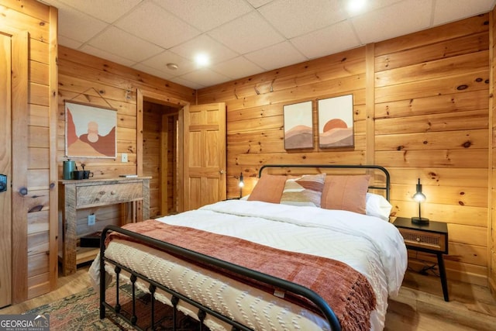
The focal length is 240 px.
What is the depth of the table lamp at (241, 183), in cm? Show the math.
Opposite edges: (241, 172), (241, 197)
Real span: about 38.7 cm
Apparent span = 197 - 172 = 25 px
Depth = focal length * real span / apparent span = 240 * 38.7 / 25 = 371.5 cm
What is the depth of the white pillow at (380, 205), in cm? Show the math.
Opposite edges: (365, 202), (391, 209)
Real span: about 25.4 cm
Apparent span = sqrt((391 - 365)^2 + (209 - 202)^2) = 27 px
Depth = focal length * real span / apparent span = 240 * 25.4 / 27 = 225.8 cm
